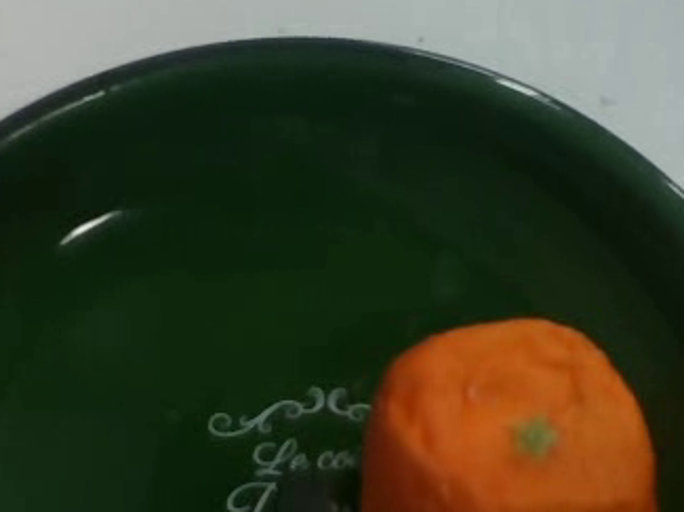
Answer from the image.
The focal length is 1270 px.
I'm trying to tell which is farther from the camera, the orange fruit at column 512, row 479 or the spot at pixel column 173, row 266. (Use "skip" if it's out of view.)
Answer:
spot at pixel column 173, row 266
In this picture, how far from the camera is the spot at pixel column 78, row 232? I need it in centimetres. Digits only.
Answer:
30.8
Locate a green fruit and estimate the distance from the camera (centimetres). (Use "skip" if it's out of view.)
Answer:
skip
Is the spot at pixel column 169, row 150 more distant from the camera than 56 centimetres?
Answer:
nope
